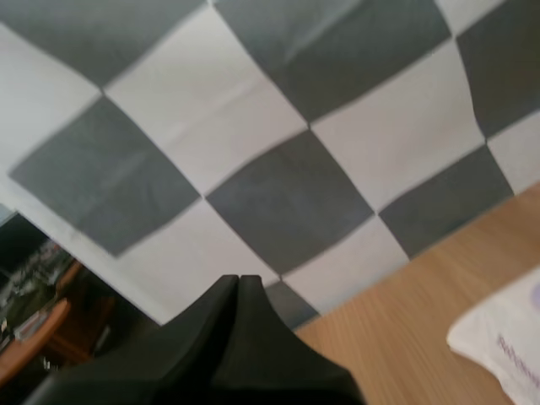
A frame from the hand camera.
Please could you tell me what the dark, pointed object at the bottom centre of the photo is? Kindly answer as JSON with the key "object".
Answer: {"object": "gripper fingers"}
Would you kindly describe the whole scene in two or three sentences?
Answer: A large grey and white checkered surface fills most of the view, bordering a light brown wood-look surface on which a white item with purplish markings is partly visible. Dark gripper fingers rise from the bottom edge. At the lower left there is a dim, cluttered background with a curved brown wooden piece.
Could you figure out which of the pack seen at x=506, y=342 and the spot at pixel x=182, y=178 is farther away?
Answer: spot at pixel x=182, y=178
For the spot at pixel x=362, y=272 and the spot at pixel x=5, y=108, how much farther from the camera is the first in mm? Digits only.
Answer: 135
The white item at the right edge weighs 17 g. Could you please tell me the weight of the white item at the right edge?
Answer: 17 g
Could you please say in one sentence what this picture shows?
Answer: It is a tilted, slightly blurry view past a dark gripper towards a grey and white checkered surface, with a wood-coloured surface and part of a white item at the right.
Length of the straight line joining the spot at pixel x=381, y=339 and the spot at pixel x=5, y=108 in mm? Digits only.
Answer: 557
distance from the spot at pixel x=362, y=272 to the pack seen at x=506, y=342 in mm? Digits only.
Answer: 223
